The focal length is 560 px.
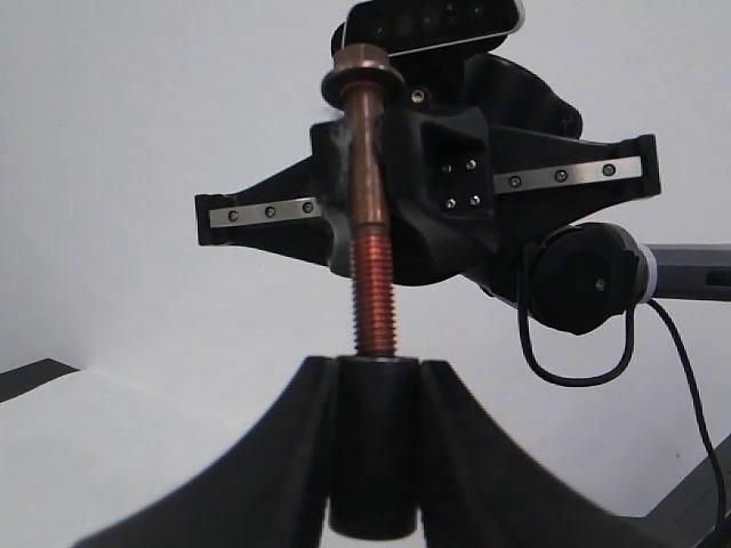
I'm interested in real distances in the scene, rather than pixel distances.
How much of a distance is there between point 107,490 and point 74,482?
3.4 centimetres

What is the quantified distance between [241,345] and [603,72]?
544 millimetres

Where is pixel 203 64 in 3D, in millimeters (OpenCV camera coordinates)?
(-201, -230, 704)

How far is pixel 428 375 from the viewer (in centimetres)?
10.7

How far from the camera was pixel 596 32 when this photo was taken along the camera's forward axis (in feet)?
1.913

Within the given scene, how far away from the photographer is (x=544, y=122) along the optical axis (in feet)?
0.782

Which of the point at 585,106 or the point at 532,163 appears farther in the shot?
the point at 585,106

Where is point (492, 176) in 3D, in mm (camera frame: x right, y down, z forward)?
(41, -24, 184)

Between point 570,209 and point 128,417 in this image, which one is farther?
point 128,417

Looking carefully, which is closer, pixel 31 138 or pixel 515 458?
pixel 515 458

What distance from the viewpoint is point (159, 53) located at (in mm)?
717

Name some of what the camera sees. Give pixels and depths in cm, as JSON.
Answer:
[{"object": "black sleeve", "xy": [371, 481], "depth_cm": 10.7}]

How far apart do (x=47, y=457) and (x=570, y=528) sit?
0.679m

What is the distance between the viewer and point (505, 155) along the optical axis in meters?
0.200

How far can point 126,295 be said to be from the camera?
787 mm

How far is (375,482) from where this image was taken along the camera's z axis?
10.7cm

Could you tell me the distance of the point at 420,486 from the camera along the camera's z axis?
107 millimetres

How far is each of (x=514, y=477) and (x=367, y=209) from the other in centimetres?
6.7
